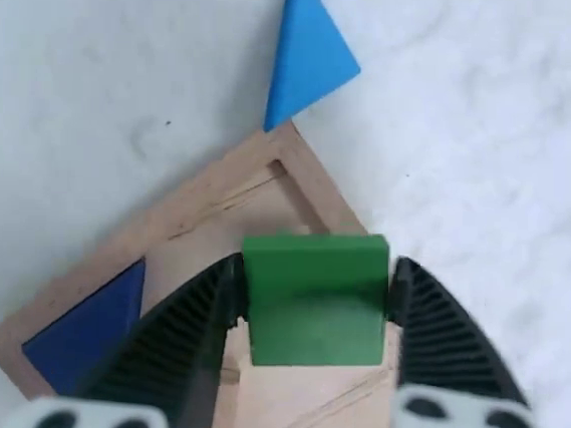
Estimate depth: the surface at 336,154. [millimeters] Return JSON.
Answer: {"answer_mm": 138}
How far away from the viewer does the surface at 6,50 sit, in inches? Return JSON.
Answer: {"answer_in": 5.3}
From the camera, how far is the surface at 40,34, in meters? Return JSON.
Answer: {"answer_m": 0.133}
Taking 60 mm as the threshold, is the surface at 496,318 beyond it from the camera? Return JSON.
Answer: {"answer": true}
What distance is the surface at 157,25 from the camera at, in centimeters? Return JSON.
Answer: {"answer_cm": 13.2}
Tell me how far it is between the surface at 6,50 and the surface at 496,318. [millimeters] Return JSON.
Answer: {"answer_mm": 172}
